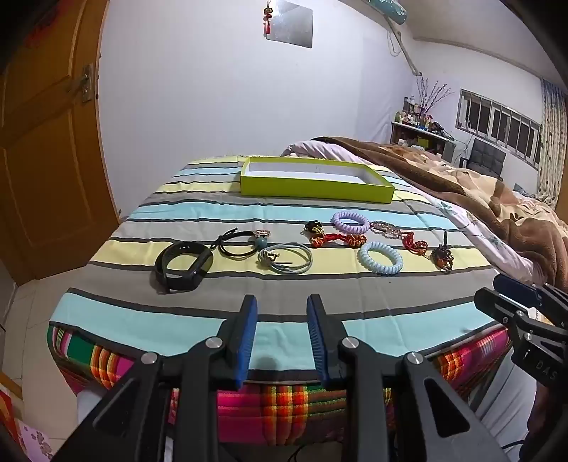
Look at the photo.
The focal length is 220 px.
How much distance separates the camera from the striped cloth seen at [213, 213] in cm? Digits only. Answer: 30.1
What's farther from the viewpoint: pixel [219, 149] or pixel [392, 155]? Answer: pixel [219, 149]
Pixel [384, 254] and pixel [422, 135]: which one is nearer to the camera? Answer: pixel [384, 254]
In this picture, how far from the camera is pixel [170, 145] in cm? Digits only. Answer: 109.7
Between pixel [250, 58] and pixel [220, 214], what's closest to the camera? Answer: pixel [220, 214]
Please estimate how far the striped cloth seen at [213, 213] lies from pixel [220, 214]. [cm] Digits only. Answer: 1.1
